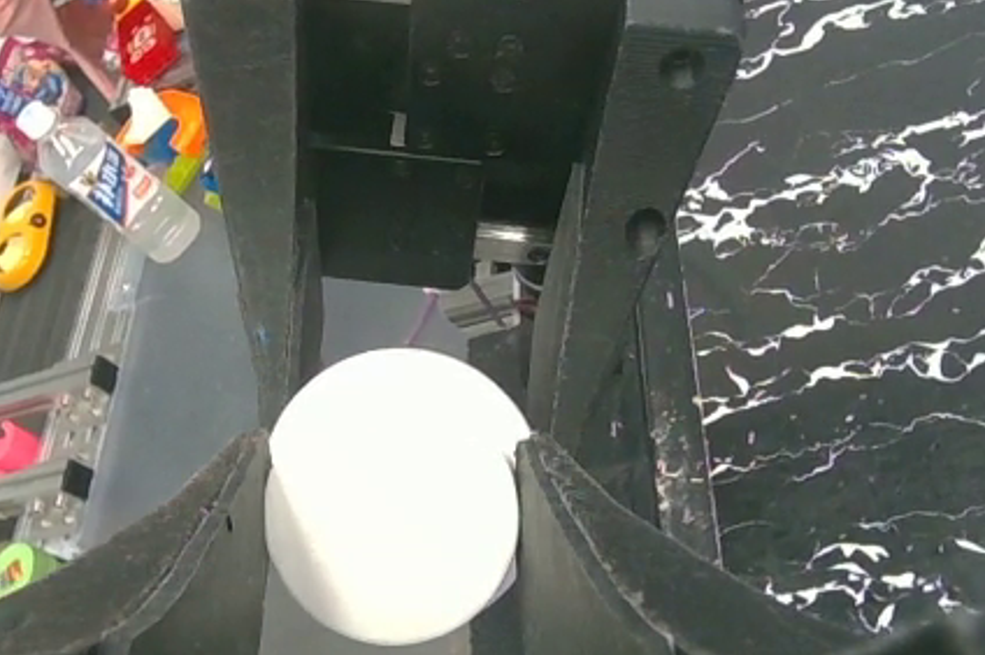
how long is the thing, the bottle located at (82, 159)
Answer in cm. Just the number. 20
How far is the bottle located at (82, 159) from where the picture was taken in cm? Just the number. 83
depth from camera for the round white cap located at (391, 493)
Answer in cm. Just the number. 14
Let's figure out how wide the bottle located at (82, 159) is. Answer in cm. Just the number. 6
Compute the norm of the vector from the bottle located at (82, 159) to the round white cap located at (391, 493). Answer in cm. Just the number. 77
